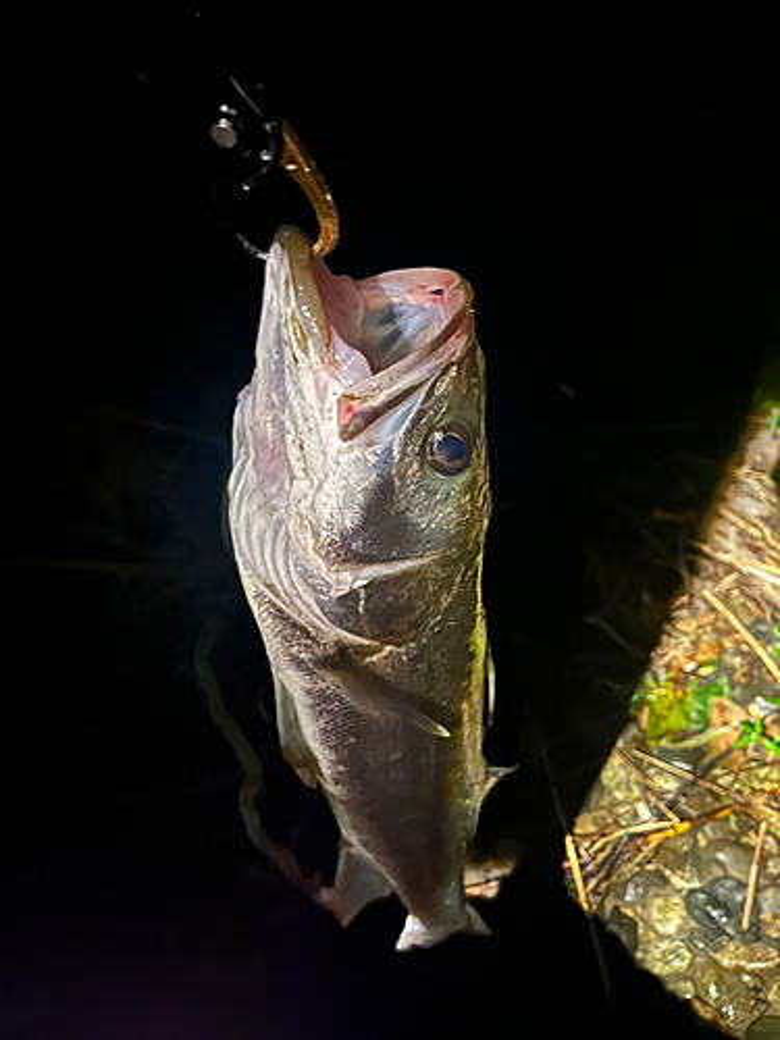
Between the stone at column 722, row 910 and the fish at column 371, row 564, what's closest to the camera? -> The fish.
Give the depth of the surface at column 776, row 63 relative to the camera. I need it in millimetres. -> Approximately 271 millimetres.
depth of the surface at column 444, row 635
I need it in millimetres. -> Approximately 325 millimetres.
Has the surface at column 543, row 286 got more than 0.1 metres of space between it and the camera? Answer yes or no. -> Yes.
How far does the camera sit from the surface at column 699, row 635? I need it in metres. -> Approximately 0.594 metres.
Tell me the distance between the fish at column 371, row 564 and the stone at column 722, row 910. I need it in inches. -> Approximately 18.6 inches.
